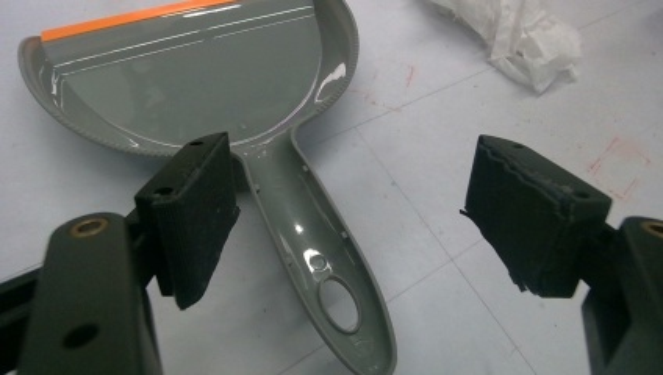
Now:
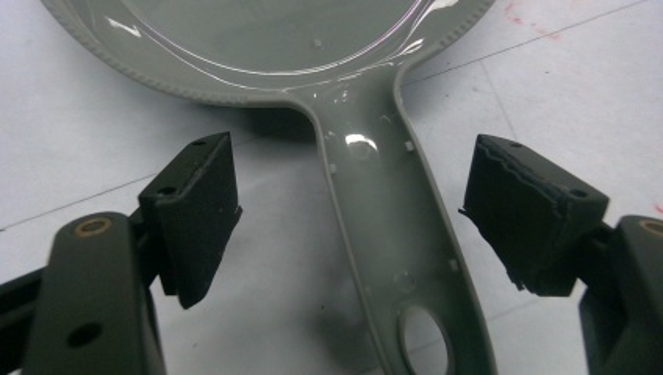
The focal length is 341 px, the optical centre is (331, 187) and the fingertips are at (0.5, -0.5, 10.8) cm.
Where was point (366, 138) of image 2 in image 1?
[280, 175]
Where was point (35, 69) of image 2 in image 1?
[18, 163]
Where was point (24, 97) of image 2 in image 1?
[6, 184]
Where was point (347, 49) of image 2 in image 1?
[264, 127]
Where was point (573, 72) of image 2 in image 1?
[413, 129]
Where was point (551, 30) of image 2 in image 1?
[395, 107]
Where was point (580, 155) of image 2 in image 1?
[431, 177]
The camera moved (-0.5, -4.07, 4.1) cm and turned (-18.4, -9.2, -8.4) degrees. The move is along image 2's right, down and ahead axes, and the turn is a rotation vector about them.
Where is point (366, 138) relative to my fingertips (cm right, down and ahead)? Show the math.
Match in image 1: (280, 175)
Lens distortion: small
Without the rotation = (280, 175) rotated by (18.4, 9.2, 8.4) degrees = (345, 57)
Shift in y = 57 - 138 = -81 px
Pixels from centre = 57 - 187 = -130 px
Depth = (focal length * move down - pixels from centre * move ahead) / shift = (341 * (-4.07) - (-130) * 4.1) / (-81) = (-1387.87 - (-533)) / (-81) = -854.87 / (-81) = 10.6 cm
Right of the camera = (x - centre x) * depth / focal length = (366 - 331) * 10.6 / 341 = 1.1 cm
Down from the camera = (y - centre y) * depth / focal length = (138 - 187) * 10.6 / 341 = -1.5 cm
From the fingertips = (right, down, depth) - fingertips = (1.1, -1.5, 10.6) - (0.5, -0.5, 10.8) = (0.6, -1.0, -0.2) cm
If I closed now, would that point be between the fingertips? maybe
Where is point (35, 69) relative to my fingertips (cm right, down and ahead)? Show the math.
Match in image 1: (18, 163)
Lens distortion: small
Without the rotation = (18, 163) rotated by (18.4, 9.2, 8.4) degrees = (98, 15)
Shift in x = 98 - 35 = 63 px
Pixels from centre = 98 - 331 = -233 px
Depth = (focal length * move right - pixels from centre * move ahead) / shift = (341 * (-0.5) - (-233) * 4.1) / 63 = (-170.5 - (-955.3)) / 63 = 784.8 / 63 = 12.5 cm
Right of the camera ≈ -11.0 cm
Down from the camera ≈ -4.4 cm
From the fingertips = (right, down, depth) - fingertips = (-11.0, -4.4, 12.5) - (0.5, -0.5, 10.8) = (-11.5, -3.9, 1.7) cm
If I closed now, would that point be between the fingertips? no
